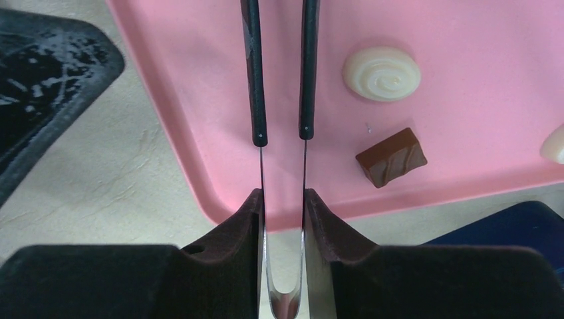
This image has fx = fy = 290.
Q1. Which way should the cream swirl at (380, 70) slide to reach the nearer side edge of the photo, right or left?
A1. Right

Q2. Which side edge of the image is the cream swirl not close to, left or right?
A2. Left

